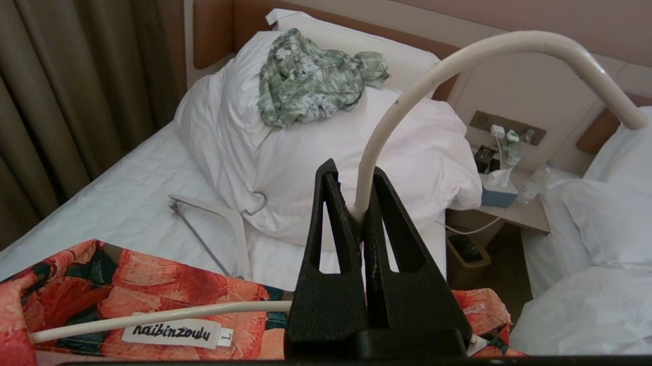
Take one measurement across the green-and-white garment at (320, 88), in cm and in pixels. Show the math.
True size: about 31.1 cm
Opposite edges: (259, 71), (359, 100)
Size in the image = sqrt((359 - 259)^2 + (100 - 71)^2) = 104 px
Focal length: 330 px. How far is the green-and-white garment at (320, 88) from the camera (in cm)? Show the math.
Distance from the camera = focal length * true size / size in the image = 330 * 31.1 / 104 = 98.7 cm
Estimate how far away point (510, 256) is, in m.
1.726
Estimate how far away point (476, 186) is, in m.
1.182
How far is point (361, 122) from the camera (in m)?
1.004
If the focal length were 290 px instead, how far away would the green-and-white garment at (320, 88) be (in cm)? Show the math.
Distance from the camera = focal length * true size / size in the image = 290 * 31.1 / 104 = 86.7 cm
